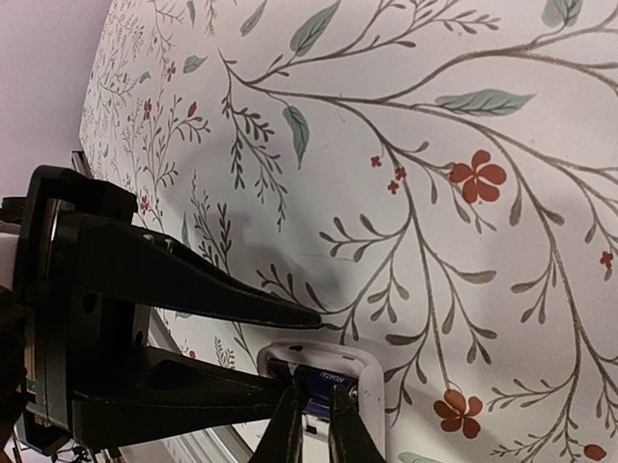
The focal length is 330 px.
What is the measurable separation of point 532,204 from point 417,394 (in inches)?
2.77

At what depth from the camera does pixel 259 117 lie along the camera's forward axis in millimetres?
141

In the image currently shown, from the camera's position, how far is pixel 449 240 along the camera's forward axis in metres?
0.090

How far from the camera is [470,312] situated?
0.086 metres

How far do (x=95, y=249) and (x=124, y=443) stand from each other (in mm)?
61

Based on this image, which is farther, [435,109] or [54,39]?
[54,39]

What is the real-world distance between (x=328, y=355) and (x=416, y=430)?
0.140 feet

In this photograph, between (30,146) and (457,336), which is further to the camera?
(30,146)

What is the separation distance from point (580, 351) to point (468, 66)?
0.284 feet

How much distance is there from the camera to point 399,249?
10.1 cm

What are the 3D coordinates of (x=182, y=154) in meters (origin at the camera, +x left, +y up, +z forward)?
(0.080, 0.046, 0.191)

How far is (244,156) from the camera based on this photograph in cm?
14.9

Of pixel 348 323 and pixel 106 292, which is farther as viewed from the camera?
pixel 348 323

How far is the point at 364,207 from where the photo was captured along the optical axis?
108 millimetres

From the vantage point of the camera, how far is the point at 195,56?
0.589ft

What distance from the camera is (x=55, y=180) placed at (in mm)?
81

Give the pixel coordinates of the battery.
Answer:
[323,383]

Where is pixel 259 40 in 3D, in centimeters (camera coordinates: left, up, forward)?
(2.5, 9.1, 14.0)
